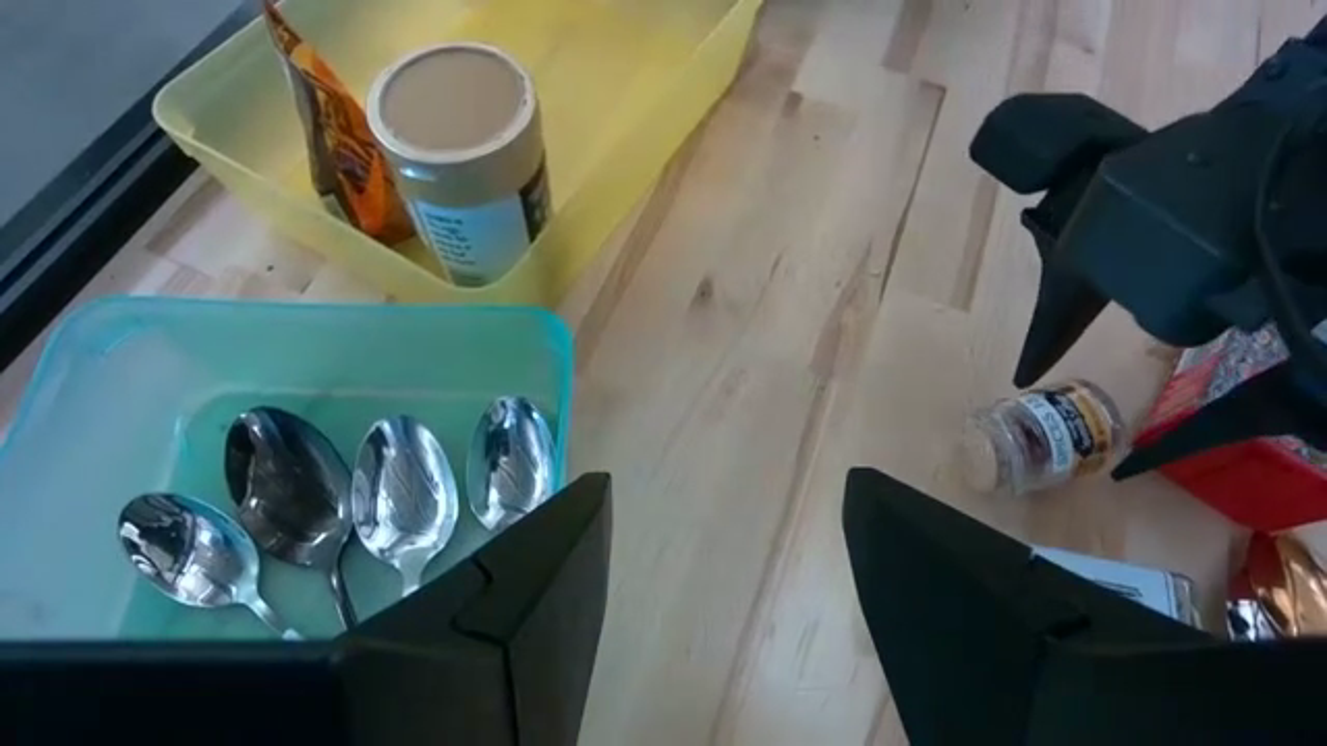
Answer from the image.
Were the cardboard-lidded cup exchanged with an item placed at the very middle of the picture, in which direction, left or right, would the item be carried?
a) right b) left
b
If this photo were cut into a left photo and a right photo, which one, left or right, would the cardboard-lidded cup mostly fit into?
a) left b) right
a
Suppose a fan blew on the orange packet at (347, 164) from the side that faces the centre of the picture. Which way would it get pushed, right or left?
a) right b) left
b
